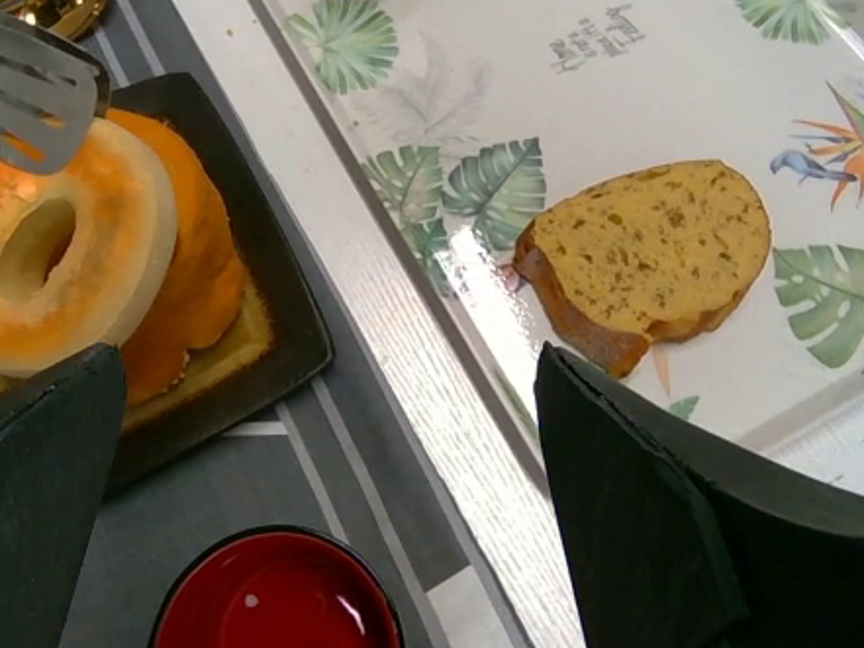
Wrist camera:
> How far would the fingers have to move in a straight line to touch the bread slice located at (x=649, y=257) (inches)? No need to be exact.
~10 inches
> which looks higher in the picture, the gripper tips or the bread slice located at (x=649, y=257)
the bread slice located at (x=649, y=257)
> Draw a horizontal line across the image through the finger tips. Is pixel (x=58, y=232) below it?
no
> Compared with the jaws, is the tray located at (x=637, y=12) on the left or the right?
right
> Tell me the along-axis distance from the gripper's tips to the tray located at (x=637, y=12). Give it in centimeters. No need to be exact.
~32 centimeters
